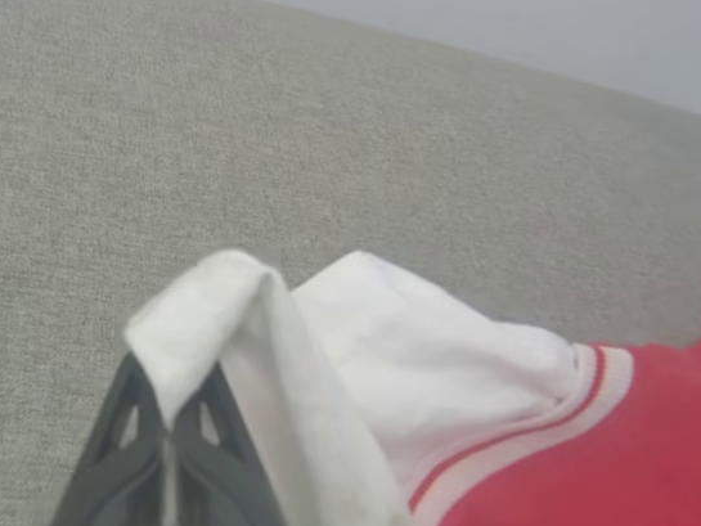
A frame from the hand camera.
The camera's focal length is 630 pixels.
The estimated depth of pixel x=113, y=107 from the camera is 24.9 centimeters.
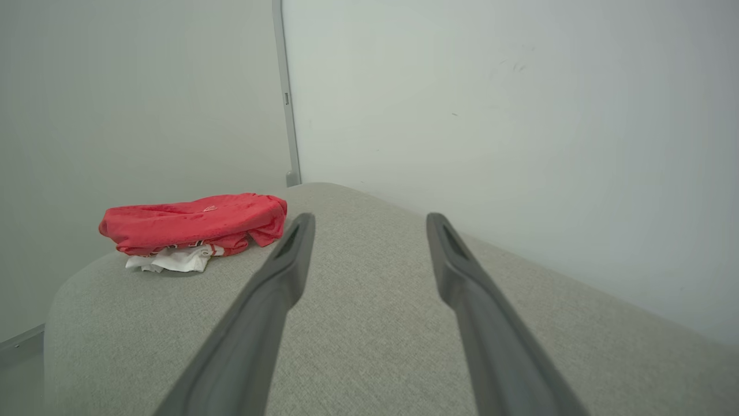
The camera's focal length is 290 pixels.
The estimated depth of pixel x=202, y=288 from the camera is 34.0 centimeters.
